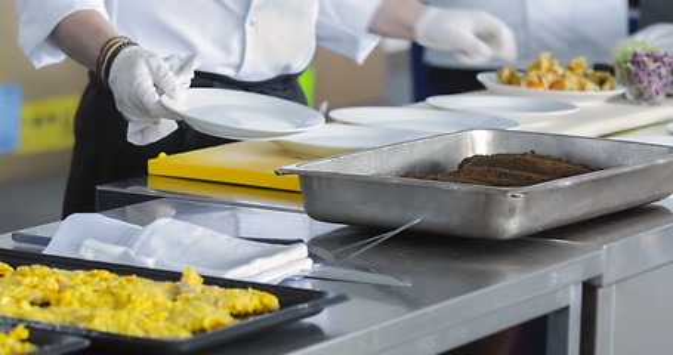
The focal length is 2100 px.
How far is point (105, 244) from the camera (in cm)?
240.0
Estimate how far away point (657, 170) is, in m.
2.60
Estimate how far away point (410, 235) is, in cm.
255.0
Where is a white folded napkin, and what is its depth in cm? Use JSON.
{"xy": [178, 249], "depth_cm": 239.2}
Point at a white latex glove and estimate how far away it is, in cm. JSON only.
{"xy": [466, 34], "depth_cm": 356.2}
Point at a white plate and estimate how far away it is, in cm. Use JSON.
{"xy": [420, 119], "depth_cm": 318.7}
